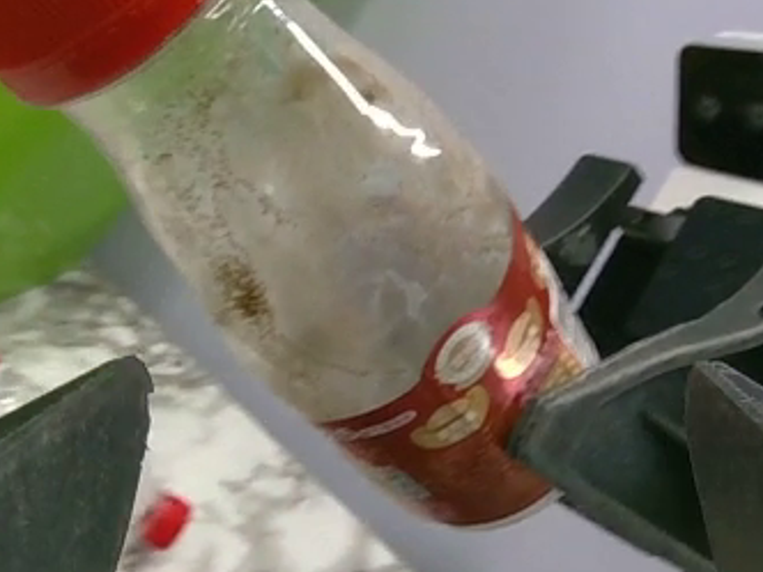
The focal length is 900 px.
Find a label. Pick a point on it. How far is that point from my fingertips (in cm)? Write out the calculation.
Where the fingertips would meet: pixel (414, 383), depth ≈ 14.9 cm
Label: pixel (435, 446), depth ≈ 16.1 cm
Forward = object depth − fingertip depth = 16.1 − 14.9 = 1.2 cm
Right of the fingertips ≈ 0.3 cm
Down from the fingertips ≈ 1.3 cm
Total distance = √(forward² + right² + down²) = √(1.2² + 0.3² + 1.3²) = 1.8 cm
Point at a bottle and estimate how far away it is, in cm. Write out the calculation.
Position in the image: (352, 246)
Edge pixels: (176, 263), (392, 66)
Size in the image = √((392 − 176)² + (263 − 66)²) = 292 px
True size ≈ 4.4 cm
Depth = focal length × true size ÷ size in the image = 900 × 4.4 ÷ 292 = 13.6 cm
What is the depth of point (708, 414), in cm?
13.5
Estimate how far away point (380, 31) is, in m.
0.698
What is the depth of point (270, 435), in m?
0.755
